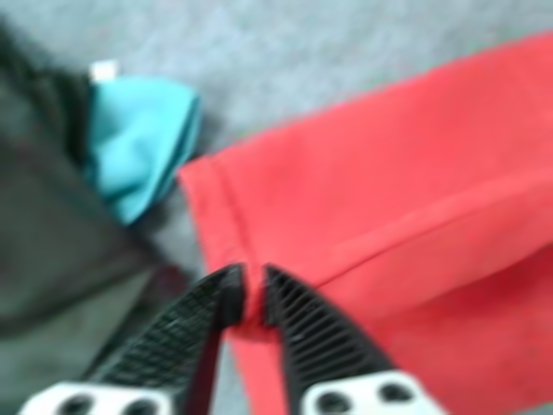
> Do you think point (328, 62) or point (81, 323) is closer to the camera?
That's point (81, 323).
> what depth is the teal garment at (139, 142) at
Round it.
Depth: 20 centimeters.
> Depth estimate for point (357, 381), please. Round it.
Roughly 7 centimeters.
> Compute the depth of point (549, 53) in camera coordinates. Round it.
Around 17 centimeters.
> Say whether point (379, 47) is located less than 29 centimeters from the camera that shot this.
yes
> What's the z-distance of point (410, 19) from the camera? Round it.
20 centimeters, roughly.
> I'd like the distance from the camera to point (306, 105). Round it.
About 20 centimeters.
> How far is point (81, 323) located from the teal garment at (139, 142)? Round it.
9 centimeters
